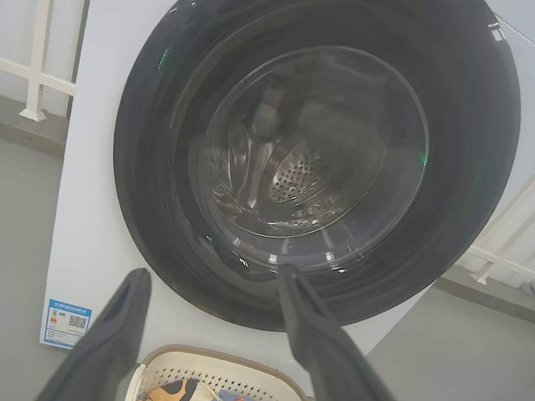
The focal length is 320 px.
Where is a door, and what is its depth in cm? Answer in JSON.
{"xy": [471, 122], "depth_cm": 34.4}
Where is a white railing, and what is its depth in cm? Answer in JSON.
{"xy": [34, 56], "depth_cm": 94.5}
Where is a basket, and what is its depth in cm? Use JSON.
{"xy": [223, 375], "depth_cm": 53.1}
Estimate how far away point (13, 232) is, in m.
0.746
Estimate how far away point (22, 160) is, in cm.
100.3
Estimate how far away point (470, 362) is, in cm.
100.6
